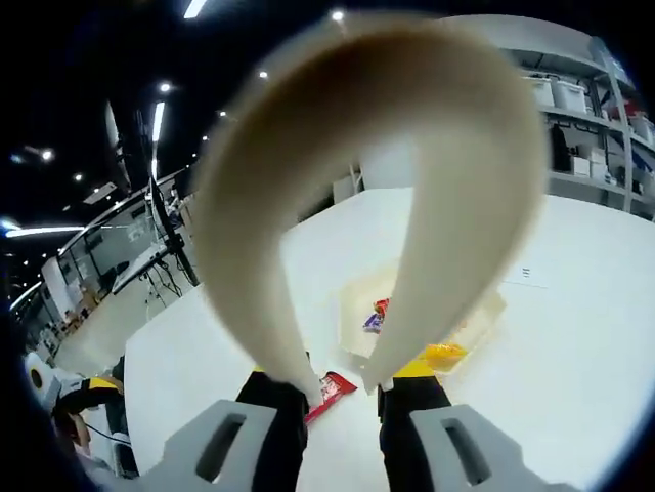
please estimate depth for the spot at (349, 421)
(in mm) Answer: I'd say 166 millimeters.
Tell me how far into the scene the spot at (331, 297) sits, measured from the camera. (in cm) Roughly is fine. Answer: It's roughly 36 centimeters from the lens.
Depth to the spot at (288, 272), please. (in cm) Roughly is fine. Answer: That's 48 centimeters.
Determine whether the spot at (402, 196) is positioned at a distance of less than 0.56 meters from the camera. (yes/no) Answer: no
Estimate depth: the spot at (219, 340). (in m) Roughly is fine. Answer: About 0.31 meters from the camera.
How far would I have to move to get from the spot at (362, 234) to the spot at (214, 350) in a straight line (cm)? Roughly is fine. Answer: Roughly 45 centimeters.
